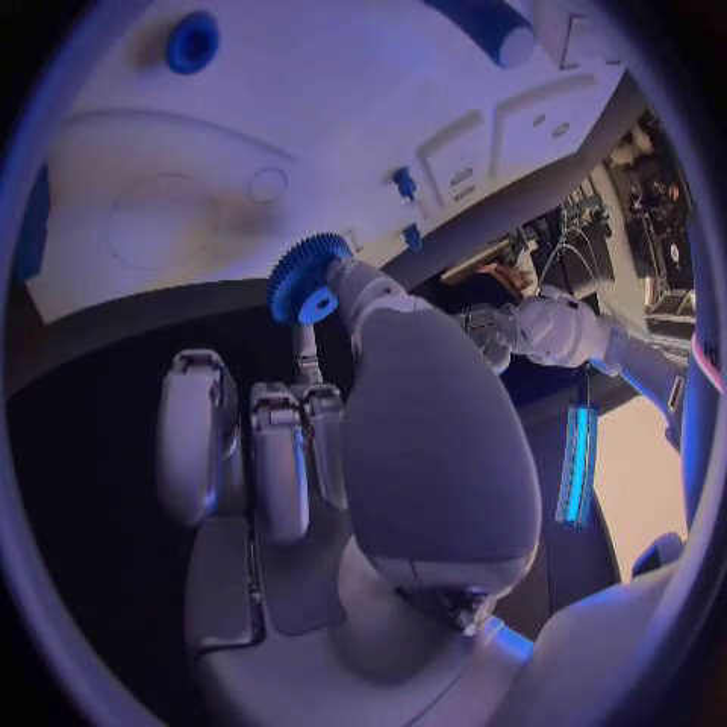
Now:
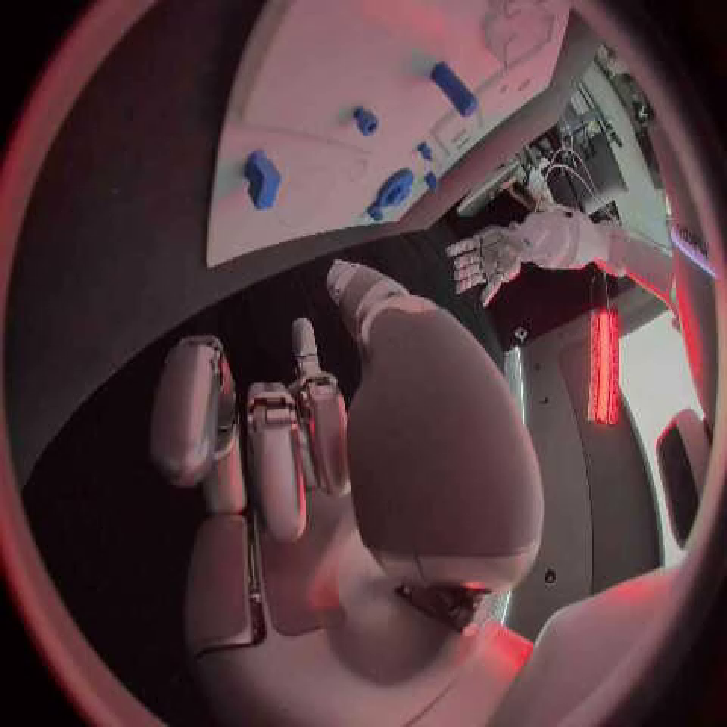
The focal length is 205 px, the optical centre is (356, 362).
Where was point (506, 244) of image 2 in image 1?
[497, 330]
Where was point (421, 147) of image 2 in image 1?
[400, 176]
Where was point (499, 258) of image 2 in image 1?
[486, 344]
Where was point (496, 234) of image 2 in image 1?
[486, 314]
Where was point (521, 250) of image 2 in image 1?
[515, 340]
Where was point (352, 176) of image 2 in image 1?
[271, 194]
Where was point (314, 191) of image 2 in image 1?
[195, 210]
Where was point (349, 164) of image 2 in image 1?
[258, 169]
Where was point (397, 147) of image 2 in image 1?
[358, 161]
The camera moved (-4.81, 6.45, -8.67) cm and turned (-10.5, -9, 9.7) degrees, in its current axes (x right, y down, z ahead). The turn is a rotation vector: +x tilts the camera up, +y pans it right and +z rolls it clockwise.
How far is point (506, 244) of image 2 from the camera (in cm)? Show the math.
In image 1: (497, 330)
Lens distortion: too large to triangulate
Estimated depth ≈ 32.5 cm
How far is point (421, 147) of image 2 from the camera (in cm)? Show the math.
In image 1: (400, 176)
Lens distortion: too large to triangulate
Estimated depth ≈ 19.1 cm
